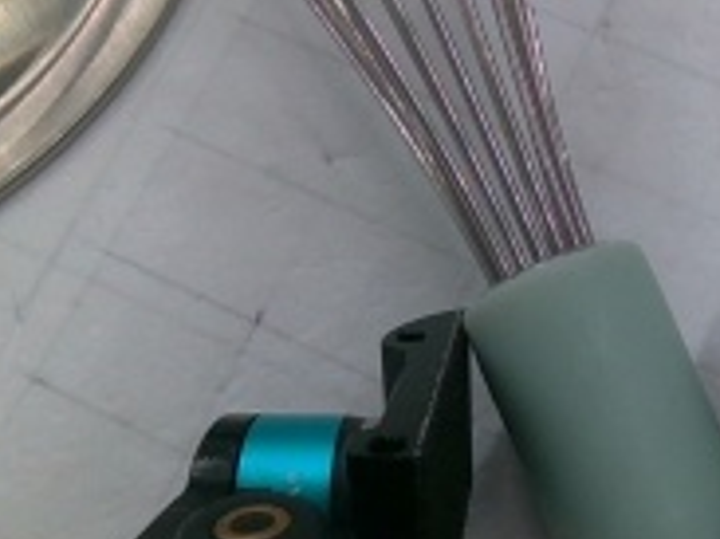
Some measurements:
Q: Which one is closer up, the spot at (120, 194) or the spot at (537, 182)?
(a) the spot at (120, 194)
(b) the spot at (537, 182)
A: b
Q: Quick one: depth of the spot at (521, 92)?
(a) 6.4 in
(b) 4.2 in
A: b
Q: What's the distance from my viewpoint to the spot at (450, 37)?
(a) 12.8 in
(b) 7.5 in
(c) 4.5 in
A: c
